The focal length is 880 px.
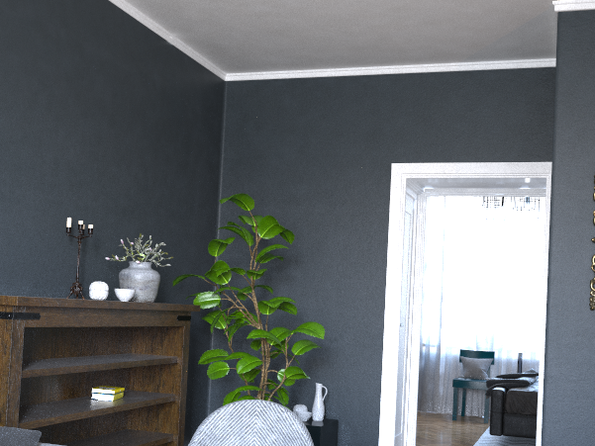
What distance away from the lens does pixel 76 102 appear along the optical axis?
16.1 feet

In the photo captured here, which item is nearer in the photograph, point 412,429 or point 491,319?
point 412,429

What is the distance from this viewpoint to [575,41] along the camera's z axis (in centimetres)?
512

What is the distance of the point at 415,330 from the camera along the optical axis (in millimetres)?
7249

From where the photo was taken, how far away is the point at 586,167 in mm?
5021

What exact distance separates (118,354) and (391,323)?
209 cm

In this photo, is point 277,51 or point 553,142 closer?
point 553,142

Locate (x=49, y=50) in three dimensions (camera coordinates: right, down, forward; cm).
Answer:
(-131, -91, 464)

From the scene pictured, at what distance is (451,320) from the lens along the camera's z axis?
10.7 m

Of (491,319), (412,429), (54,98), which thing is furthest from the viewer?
(491,319)

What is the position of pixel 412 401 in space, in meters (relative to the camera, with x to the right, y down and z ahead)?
(0.94, 1.47, 7.19)

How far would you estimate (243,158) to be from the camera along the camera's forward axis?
6871mm

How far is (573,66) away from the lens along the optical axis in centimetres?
510

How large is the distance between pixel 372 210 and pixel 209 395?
190 cm

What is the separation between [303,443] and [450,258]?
25.5 feet

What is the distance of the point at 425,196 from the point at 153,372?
119 inches

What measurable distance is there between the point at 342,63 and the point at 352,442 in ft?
9.14

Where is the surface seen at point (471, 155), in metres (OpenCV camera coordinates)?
(1.23, -0.47, 6.36)

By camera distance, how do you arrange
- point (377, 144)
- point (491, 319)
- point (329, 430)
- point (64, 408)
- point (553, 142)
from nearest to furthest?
point (64, 408) → point (553, 142) → point (329, 430) → point (377, 144) → point (491, 319)

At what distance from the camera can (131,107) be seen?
5.50 meters

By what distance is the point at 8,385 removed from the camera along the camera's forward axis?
3607 millimetres

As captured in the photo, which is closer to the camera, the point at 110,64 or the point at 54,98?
the point at 54,98

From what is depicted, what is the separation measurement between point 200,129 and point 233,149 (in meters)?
0.44
